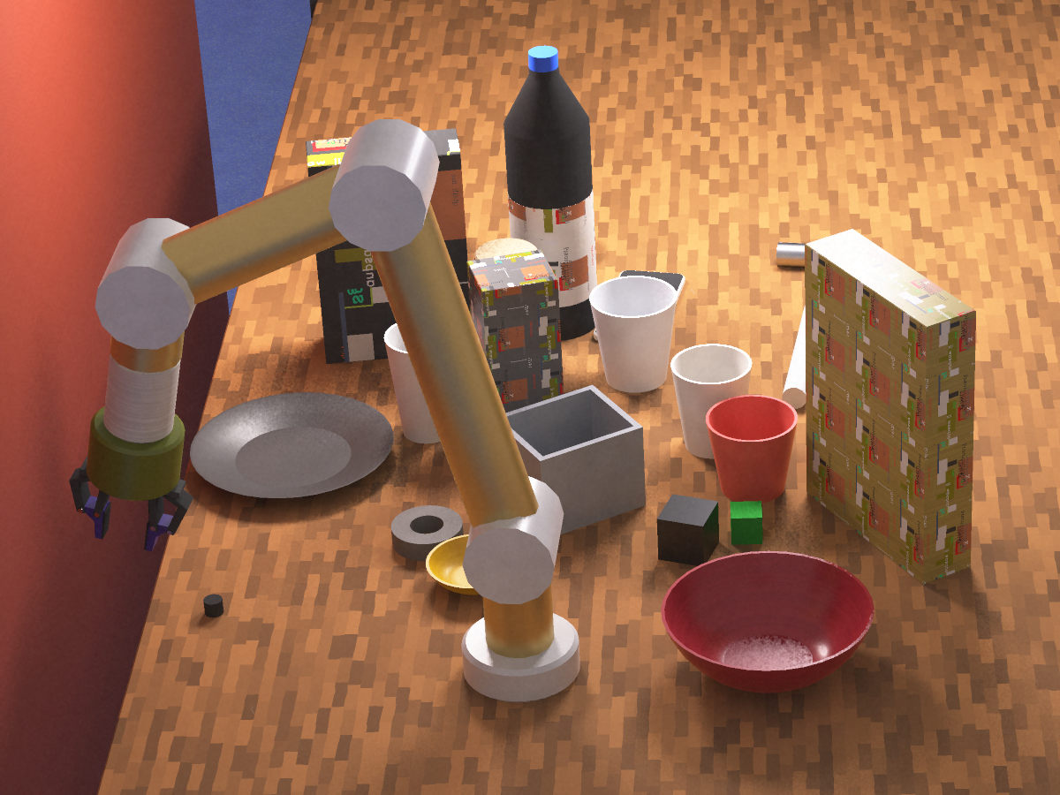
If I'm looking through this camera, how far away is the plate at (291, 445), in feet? The plate at (291, 445) has a depth from the camera of 10.6 ft.
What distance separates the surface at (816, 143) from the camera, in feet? In this image, the depth of the surface at (816, 143) is roughly 12.3 ft.
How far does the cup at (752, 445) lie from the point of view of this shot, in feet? The cup at (752, 445) lies at roughly 10.0 ft from the camera.
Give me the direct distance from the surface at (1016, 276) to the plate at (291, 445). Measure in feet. The plate at (291, 445) lies at a distance from the surface at (1016, 276) of about 2.7 ft.
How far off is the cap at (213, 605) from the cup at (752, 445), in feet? Between the cup at (752, 445) and the cap at (213, 605), the distance is 1.7 ft.
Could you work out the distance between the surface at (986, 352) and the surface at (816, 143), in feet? A straight line from the surface at (986, 352) to the surface at (816, 143) would be 1.7 ft long.
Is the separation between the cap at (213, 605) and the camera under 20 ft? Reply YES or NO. YES
